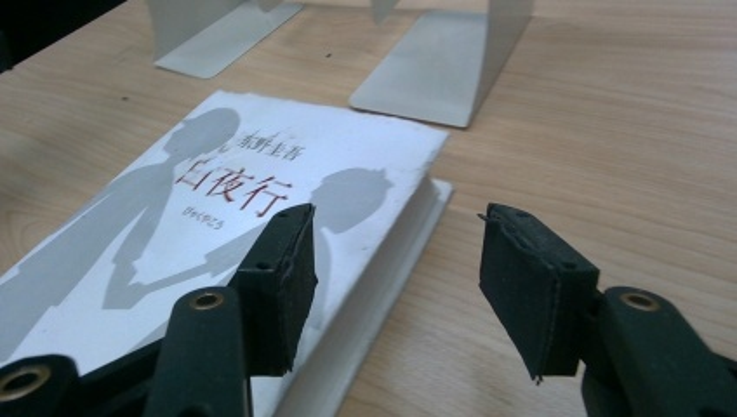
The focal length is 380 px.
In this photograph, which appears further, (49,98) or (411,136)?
(49,98)

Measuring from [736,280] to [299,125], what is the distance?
7.16 inches

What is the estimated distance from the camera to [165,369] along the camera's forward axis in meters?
0.052

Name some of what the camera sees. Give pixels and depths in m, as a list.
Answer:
- book (216, 190): 0.157 m

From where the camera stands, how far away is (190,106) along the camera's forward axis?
29.1 cm

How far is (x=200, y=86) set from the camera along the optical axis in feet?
1.014

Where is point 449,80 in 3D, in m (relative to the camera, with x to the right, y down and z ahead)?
(0.052, -0.081, 0.236)

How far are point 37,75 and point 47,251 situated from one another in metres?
0.364

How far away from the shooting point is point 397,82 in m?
0.248

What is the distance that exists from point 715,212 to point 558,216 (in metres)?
0.060

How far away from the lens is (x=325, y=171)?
0.484ft

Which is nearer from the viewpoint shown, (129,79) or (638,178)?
(638,178)

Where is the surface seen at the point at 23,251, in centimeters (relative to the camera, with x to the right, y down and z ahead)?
(-20.9, 2.5, 22.8)

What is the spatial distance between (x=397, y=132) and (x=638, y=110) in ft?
0.464

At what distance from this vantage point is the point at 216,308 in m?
0.065

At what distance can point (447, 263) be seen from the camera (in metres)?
0.167

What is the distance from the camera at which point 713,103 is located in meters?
0.191
